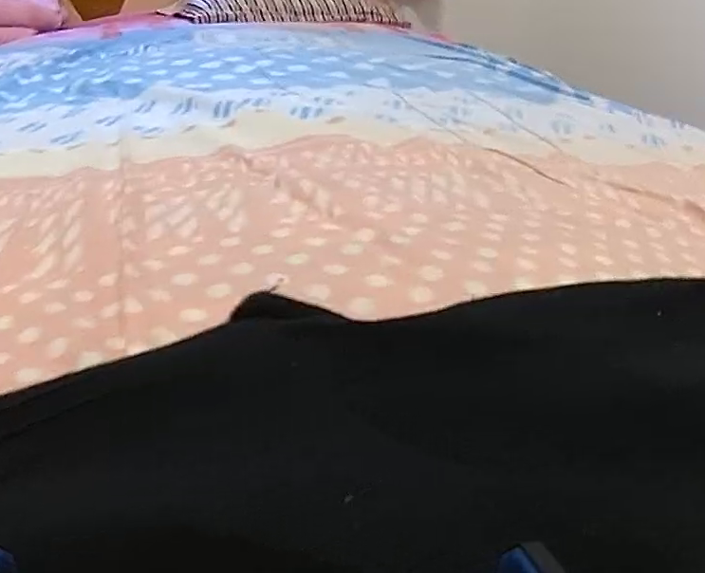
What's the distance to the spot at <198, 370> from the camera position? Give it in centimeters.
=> The z-distance from the camera to the spot at <198, 370> is 16.0 centimeters.
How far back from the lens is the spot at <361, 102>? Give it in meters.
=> The z-distance from the camera to the spot at <361, 102> is 0.567 meters.
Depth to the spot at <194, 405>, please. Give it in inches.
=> The spot at <194, 405> lies at roughly 5.9 inches from the camera.
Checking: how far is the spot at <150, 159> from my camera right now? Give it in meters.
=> Relative to the camera, the spot at <150, 159> sits at a depth of 0.391 meters.
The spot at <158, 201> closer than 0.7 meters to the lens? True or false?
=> True.
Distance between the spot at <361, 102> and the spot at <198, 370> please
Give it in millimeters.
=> The straight-line distance between the spot at <361, 102> and the spot at <198, 370> is 461 millimeters.
